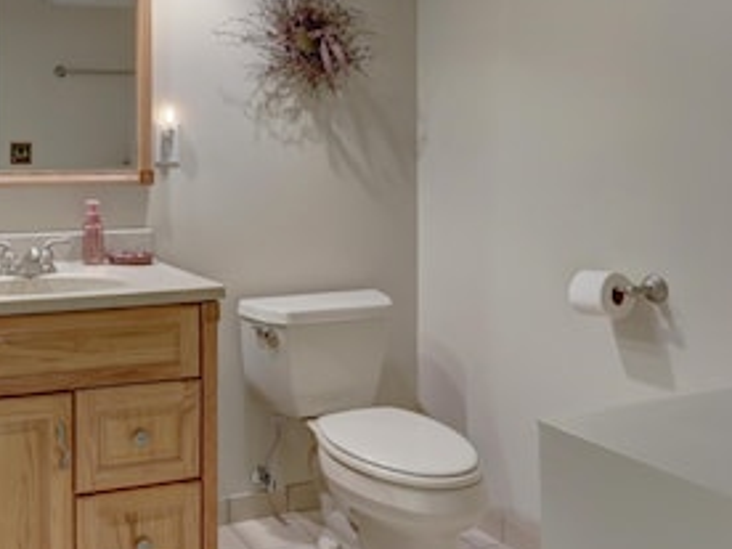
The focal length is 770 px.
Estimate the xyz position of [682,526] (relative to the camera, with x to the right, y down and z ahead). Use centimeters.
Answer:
(32, 26, 98)

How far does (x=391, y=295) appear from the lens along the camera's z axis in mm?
2838

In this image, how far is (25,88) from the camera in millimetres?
2060

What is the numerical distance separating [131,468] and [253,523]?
34.9 inches

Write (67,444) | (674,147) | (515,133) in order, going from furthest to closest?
(515,133) → (674,147) → (67,444)

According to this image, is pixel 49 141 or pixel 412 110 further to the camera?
pixel 412 110

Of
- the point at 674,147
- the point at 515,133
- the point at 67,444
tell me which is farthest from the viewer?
the point at 515,133

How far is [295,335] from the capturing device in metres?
2.34

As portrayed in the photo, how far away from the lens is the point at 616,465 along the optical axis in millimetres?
1045

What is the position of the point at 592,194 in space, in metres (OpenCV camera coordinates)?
(0.59, -0.23, 2.28)

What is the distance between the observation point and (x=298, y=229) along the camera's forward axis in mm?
2603

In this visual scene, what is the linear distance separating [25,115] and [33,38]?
234 millimetres

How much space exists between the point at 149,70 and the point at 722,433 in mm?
1733

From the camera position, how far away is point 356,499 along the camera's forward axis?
2.12 meters

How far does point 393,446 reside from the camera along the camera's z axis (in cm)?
214

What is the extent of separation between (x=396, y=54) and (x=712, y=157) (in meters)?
1.11

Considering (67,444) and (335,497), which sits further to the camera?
(335,497)

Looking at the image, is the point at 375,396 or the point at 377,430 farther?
the point at 375,396

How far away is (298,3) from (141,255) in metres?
0.99

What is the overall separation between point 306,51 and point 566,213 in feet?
3.05

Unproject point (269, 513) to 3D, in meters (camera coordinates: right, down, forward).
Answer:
(-0.35, 0.79, 2.68)

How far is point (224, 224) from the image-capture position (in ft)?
8.05

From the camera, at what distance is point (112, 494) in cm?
182
